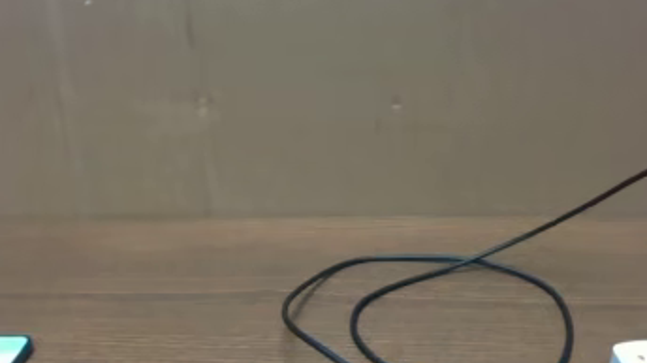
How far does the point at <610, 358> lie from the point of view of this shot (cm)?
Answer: 36.8 cm.
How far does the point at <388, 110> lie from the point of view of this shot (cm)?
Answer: 59.8 cm.
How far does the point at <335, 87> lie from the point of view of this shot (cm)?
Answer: 59.6 cm.
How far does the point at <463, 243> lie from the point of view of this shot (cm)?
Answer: 56.3 cm.
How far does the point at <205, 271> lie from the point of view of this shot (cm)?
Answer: 53.3 cm.
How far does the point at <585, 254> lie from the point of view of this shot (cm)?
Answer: 52.9 cm.
